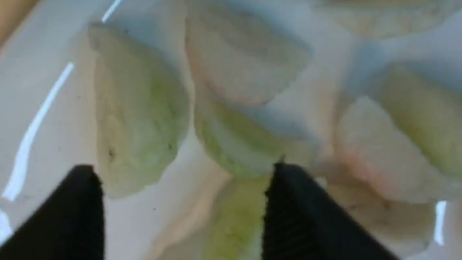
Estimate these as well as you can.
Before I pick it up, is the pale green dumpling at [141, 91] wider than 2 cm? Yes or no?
yes

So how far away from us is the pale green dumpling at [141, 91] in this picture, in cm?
18.0

